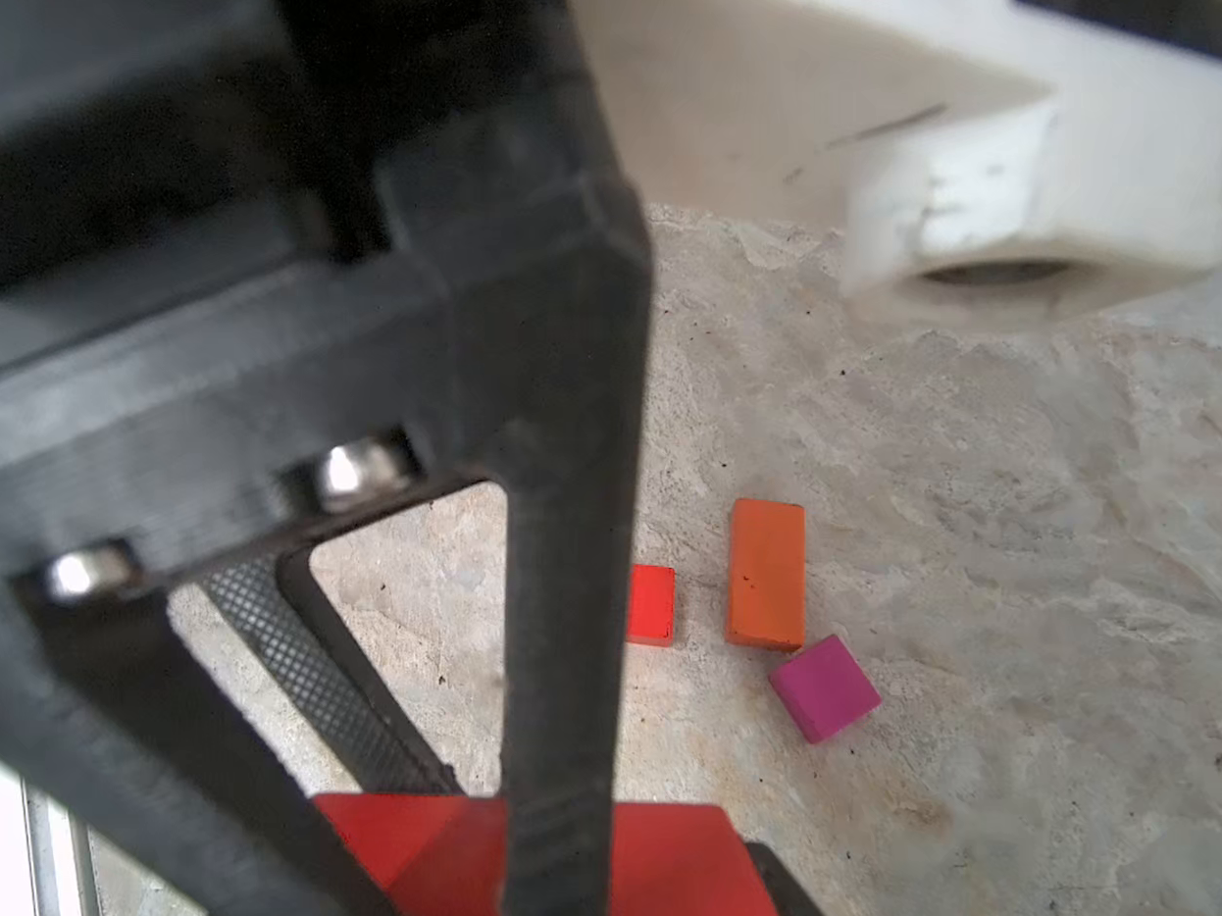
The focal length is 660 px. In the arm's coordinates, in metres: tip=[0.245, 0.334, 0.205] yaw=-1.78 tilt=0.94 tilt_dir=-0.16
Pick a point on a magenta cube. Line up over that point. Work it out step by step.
Magenta cube: at (825, 691)
Spot straight below the gripper: (505, 885)
Gap right in the image ≈ 0.117 m
Gap up in the image ≈ 0.059 m
Image right, in the arm's axes = (cos(yaw), sin(yaw)) = (cos(-1.78), sin(-1.78)) = (-0.208, -0.978)
Image up, in the arm's axes = (-sin(yaw), cos(yaw)) = (0.978, -0.208)
Move = gap right × image right + gap up × image up = 0.117 × (-0.208, -0.978) + 0.059 × (0.978, -0.208) = (0.033, -0.127) m
Goal = tip + move = (0.245, 0.334) + (0.033, -0.127) = (0.278, 0.207) m
Distance to move = √(0.033² + (-0.127)²) = 0.131 m
Already lined up (within 0.02 m)? 0.131 ≥ 0.02, so no
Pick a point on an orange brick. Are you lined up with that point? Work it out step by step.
Orange brick: at (766, 524)
Spot straight below the gripper: (505, 885)
Gap right in the image ≈ 0.106 m
Gap up in the image ≈ 0.128 m
Image right, in the arm's axes = (cos(yaw), sin(yaw)) = (cos(-1.78), sin(-1.78)) = (-0.208, -0.978)
Image up, in the arm's axes = (-sin(yaw), cos(yaw)) = (0.978, -0.208)
Move = gap right × image right + gap up × image up = 0.106 × (-0.208, -0.978) + 0.128 × (0.978, -0.208) = (0.103, -0.130) m
Goal = tip + move = (0.245, 0.334) + (0.103, -0.130) = (0.348, 0.204) m
Distance to move = √(0.103² + (-0.130)²) = 0.166 m
Lined up (within 0.02 m)? 0.166 ≥ 0.02, so no
